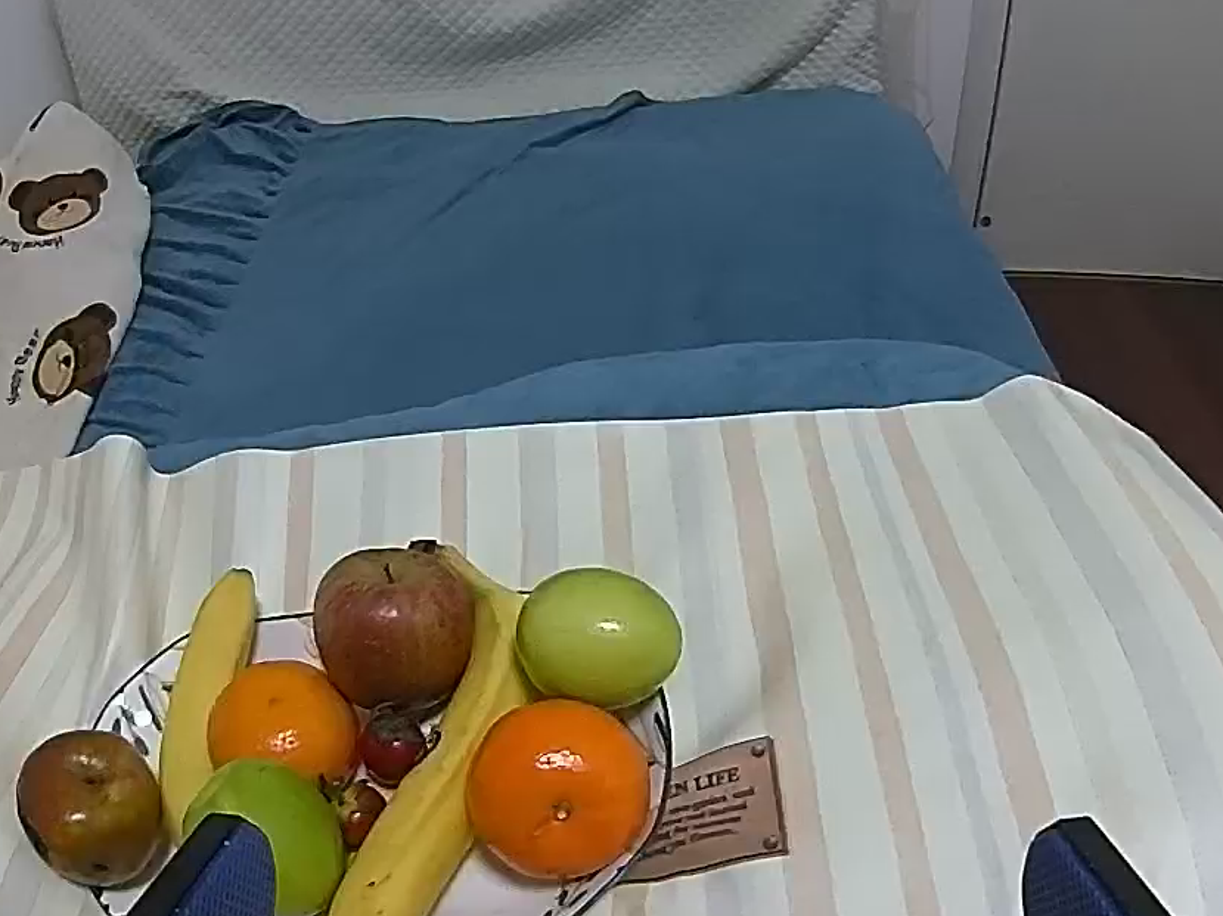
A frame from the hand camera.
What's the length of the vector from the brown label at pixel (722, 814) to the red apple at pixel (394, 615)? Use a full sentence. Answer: The distance from the brown label at pixel (722, 814) to the red apple at pixel (394, 615) is 14 centimetres.
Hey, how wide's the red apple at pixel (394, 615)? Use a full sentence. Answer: Side to side, the width of the red apple at pixel (394, 615) is about 6 centimetres.
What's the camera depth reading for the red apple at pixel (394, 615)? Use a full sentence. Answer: The image puts the red apple at pixel (394, 615) at a depth of 32 centimetres.
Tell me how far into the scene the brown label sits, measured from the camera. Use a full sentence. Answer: The brown label is at a depth of 31 centimetres.
